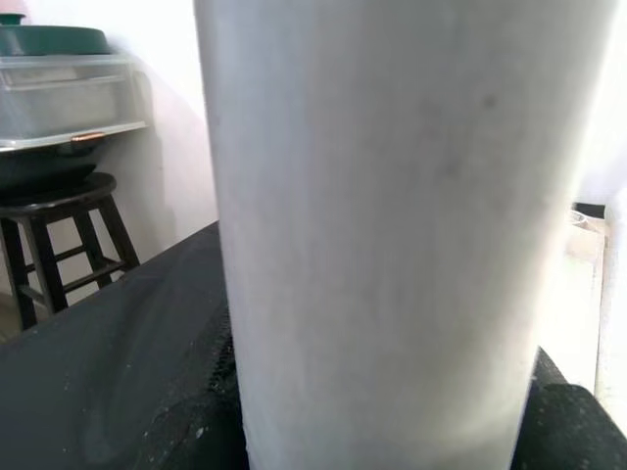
1. distance from camera to point (321, 445)?
A. 3.3 cm B. 1.9 cm C. 5.9 cm
C. 5.9 cm
2. Which is farther from the spot the photo was taken from, point (44, 292) or point (380, 194)?
A. point (44, 292) B. point (380, 194)
A. point (44, 292)
3. how far away is point (284, 40) from the camera in this shot
A. 16.5 cm B. 4.5 cm C. 10.7 cm D. 6.9 cm
B. 4.5 cm
4. Quick one: depth of point (481, 74)?
A. 3.0 cm B. 6.4 cm C. 4.4 cm
C. 4.4 cm
5. Camera distance of point (327, 254)?
A. 5.2 cm B. 10.3 cm
A. 5.2 cm
